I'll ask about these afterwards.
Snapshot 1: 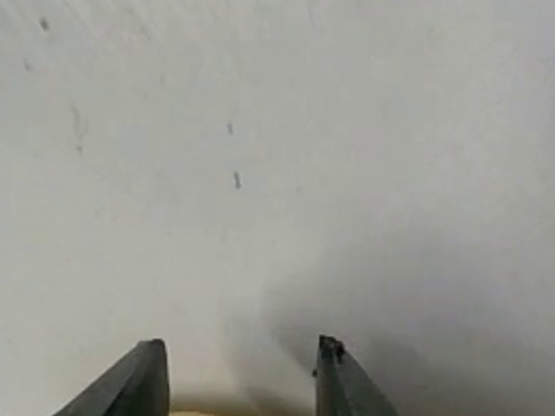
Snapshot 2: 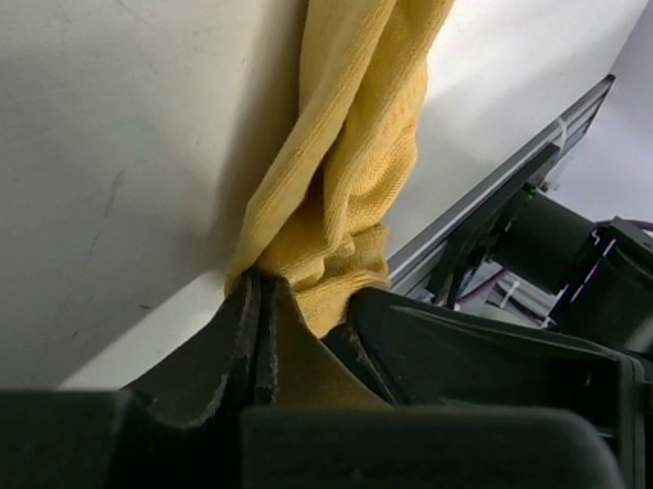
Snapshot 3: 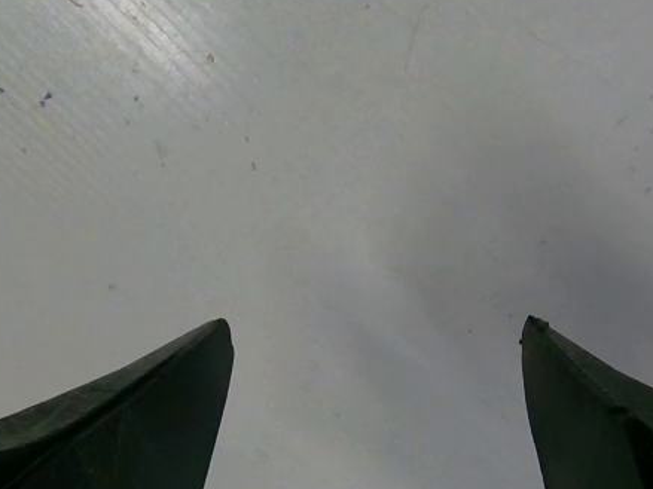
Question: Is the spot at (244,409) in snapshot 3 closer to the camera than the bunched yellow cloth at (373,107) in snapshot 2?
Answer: No.

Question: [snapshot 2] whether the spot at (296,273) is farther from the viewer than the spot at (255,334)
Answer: Yes.

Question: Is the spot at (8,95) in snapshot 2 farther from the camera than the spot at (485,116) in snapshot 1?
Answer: No.

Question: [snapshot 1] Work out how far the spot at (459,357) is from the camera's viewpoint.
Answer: ~156mm.

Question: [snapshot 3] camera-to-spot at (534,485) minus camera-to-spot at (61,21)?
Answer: ~45mm.

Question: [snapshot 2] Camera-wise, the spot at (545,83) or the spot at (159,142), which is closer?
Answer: The spot at (159,142).

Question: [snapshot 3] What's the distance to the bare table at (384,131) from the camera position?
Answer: ~209mm.

